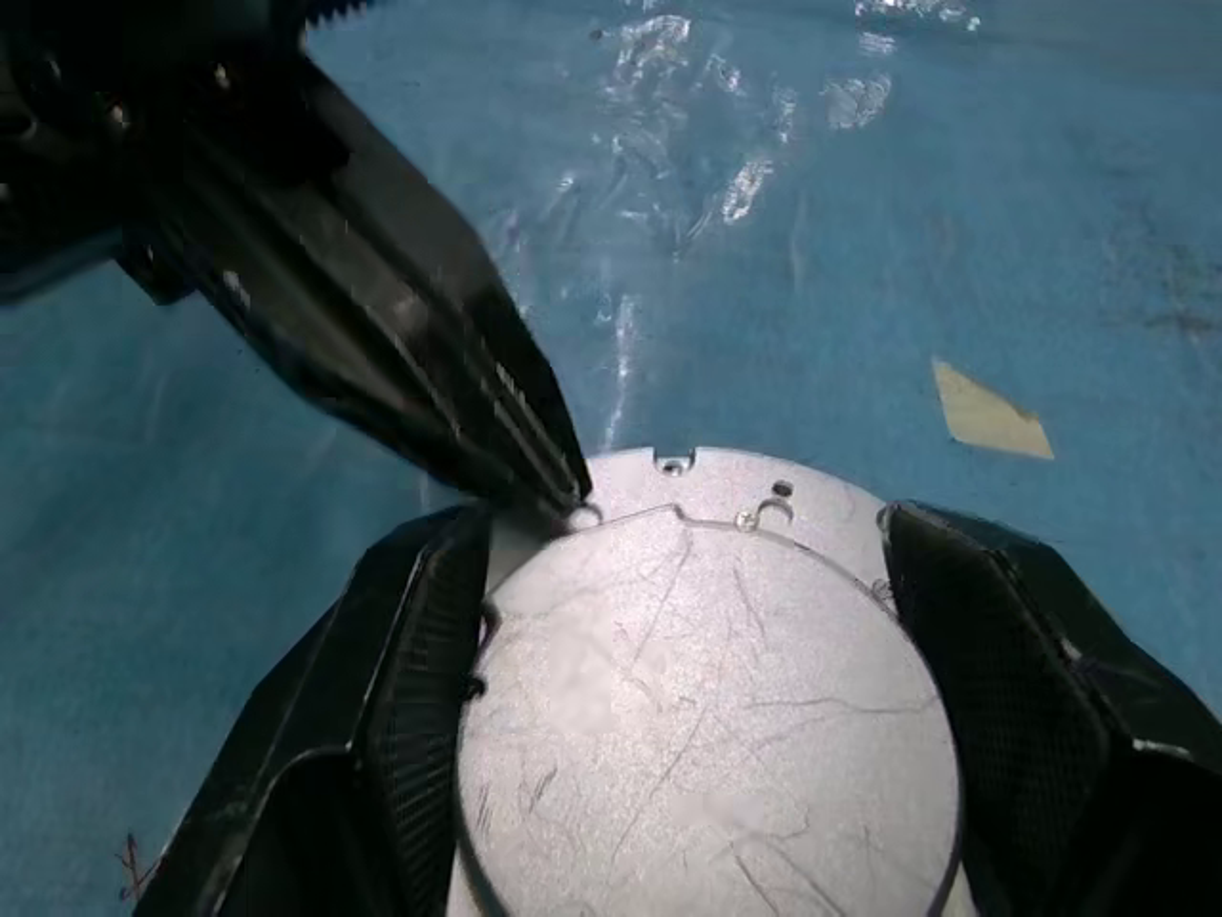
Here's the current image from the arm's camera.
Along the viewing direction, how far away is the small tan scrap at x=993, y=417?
15.7 centimeters
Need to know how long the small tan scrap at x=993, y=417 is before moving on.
2.5 centimeters
